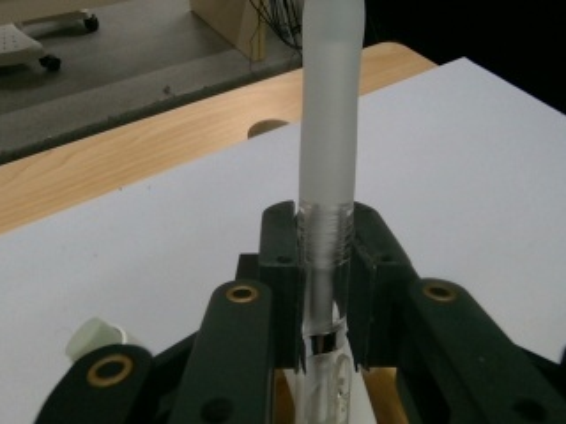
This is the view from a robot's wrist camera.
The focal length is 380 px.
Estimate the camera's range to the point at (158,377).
62 millimetres.

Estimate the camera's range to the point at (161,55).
1593 millimetres.

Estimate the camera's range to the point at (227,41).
1719 millimetres.

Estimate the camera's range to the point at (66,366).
197 millimetres.

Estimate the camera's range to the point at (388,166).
317 millimetres.

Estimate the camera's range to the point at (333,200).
81 millimetres.

